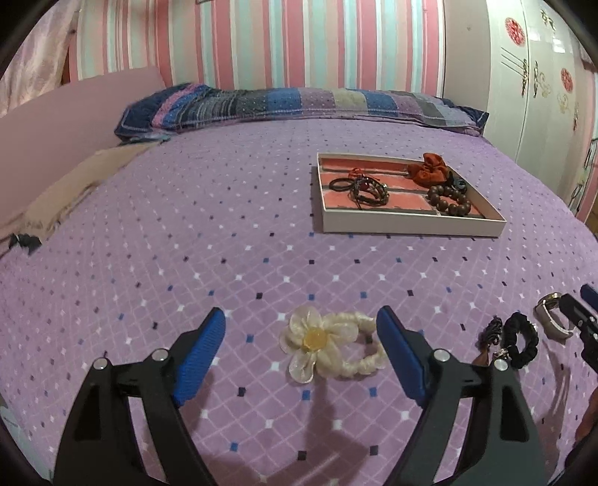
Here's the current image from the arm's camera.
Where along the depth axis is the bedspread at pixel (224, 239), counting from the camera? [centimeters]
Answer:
30.7 centimeters
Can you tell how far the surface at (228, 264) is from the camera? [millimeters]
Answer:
269 millimeters
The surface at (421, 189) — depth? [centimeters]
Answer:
41.7 centimeters
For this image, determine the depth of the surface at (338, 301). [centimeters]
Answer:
22.6 centimeters
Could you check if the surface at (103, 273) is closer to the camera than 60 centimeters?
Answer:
Yep
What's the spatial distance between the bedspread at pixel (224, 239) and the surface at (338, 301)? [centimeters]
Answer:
17.8 centimeters
